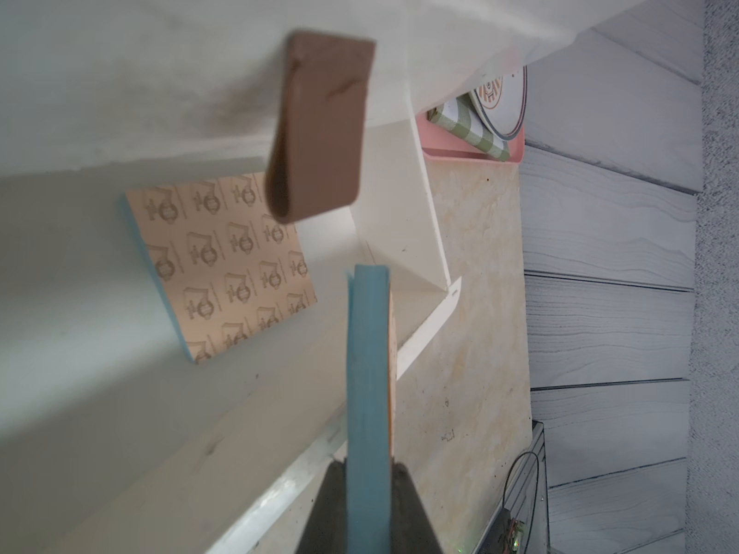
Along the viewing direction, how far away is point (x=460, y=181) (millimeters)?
375mm from the camera.

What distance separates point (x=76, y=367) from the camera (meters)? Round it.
0.12m, roughly.

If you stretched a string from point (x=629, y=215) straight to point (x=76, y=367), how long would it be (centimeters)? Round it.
Around 64cm, point to point.

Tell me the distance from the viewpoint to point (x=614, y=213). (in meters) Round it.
Estimated at 0.50m.

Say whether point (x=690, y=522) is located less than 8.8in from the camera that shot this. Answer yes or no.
no

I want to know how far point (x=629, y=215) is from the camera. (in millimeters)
Depth: 491mm.

